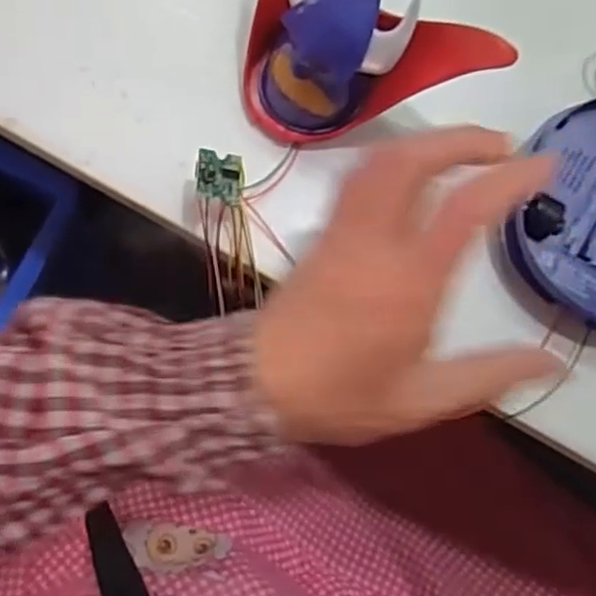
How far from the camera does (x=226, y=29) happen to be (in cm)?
37.3

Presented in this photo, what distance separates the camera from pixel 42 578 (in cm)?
43.7

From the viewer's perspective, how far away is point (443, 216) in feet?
0.832

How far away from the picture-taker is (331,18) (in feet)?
1.029

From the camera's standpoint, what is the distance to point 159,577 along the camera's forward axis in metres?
0.409

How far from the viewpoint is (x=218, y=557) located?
42.9 centimetres

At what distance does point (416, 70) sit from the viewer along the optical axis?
0.329m

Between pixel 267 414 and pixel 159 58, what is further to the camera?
pixel 159 58

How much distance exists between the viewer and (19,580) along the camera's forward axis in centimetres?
43.7

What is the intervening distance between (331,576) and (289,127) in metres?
0.320

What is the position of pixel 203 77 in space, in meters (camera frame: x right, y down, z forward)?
(-0.051, -0.118, 0.369)

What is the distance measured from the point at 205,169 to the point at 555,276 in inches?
6.68

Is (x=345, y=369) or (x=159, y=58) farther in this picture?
(x=159, y=58)

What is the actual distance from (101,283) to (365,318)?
317mm

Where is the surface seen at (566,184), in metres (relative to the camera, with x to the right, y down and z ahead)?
(0.125, -0.055, 0.361)

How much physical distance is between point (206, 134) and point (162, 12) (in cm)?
7.4

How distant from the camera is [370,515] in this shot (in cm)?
55.8

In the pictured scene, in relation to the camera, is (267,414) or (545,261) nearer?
(267,414)

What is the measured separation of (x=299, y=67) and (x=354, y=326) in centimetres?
13.6

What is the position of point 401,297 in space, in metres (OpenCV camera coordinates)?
(0.034, -0.001, 0.256)

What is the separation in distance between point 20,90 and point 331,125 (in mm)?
164
